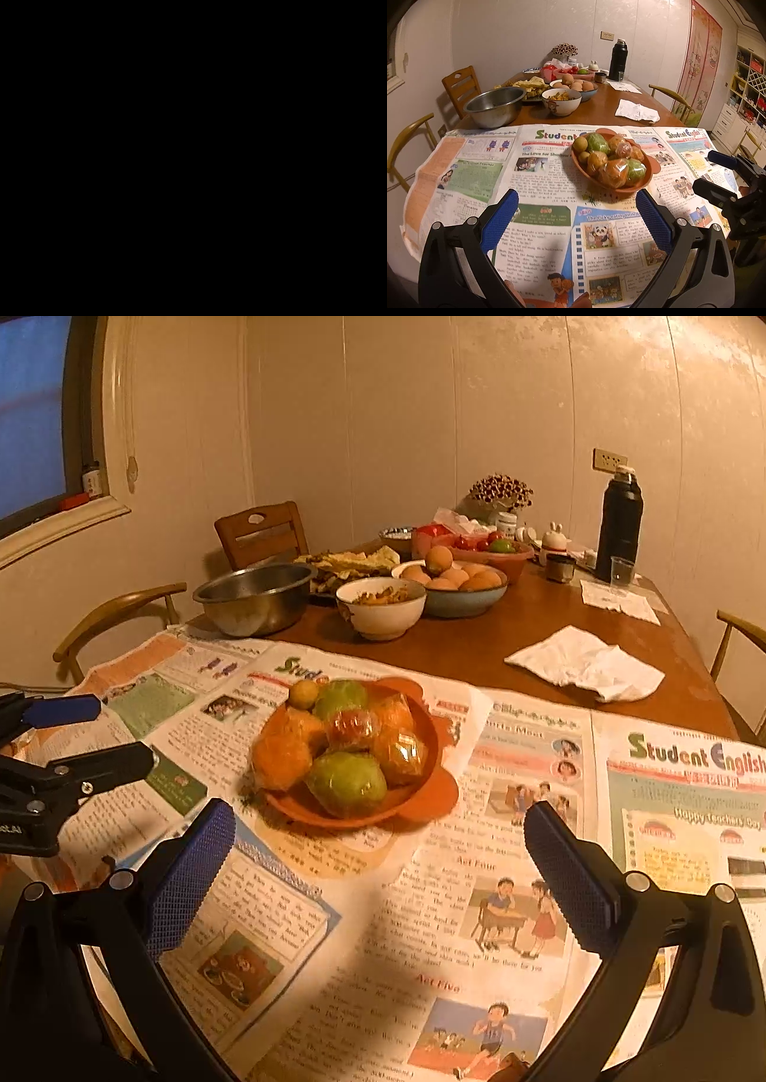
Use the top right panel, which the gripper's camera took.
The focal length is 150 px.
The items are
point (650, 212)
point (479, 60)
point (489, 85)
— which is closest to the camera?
point (650, 212)

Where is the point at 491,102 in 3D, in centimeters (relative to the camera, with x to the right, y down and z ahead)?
(-27.4, -15.8, 39.6)

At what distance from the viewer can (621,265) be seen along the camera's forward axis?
0.437 feet

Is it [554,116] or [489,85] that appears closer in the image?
[554,116]

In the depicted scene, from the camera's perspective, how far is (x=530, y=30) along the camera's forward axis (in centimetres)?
79.7

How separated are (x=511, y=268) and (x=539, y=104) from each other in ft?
1.507

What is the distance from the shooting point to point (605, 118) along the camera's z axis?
0.417 meters

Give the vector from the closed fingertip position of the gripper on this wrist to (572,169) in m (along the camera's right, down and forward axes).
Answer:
(-0.005, -0.004, 0.124)

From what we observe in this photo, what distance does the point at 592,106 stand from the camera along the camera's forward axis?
47.7 centimetres

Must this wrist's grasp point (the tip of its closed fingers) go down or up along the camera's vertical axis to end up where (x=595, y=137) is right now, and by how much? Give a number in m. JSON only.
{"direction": "up", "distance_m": 0.061}

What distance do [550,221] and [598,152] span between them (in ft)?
0.414

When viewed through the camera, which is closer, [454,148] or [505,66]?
[454,148]

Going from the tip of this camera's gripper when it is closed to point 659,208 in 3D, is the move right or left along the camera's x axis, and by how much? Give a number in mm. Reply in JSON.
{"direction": "right", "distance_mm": 55}

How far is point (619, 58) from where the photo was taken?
74.8 cm

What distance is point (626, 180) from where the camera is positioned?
0.694 feet

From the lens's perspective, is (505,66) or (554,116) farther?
(505,66)

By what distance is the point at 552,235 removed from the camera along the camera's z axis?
16.4 cm

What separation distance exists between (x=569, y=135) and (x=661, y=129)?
0.288 m

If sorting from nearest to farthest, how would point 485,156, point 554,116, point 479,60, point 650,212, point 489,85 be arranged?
point 650,212 → point 485,156 → point 554,116 → point 479,60 → point 489,85

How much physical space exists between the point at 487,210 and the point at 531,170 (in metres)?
0.170

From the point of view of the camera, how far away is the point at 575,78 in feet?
1.893

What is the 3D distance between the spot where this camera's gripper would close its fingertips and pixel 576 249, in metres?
0.089

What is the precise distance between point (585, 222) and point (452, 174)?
268mm

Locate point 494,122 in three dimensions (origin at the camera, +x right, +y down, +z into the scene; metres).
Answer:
(-0.203, -0.071, 0.317)

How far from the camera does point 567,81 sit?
496mm

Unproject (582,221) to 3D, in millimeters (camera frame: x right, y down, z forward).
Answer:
(9, 95, 184)

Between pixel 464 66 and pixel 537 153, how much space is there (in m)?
1.284
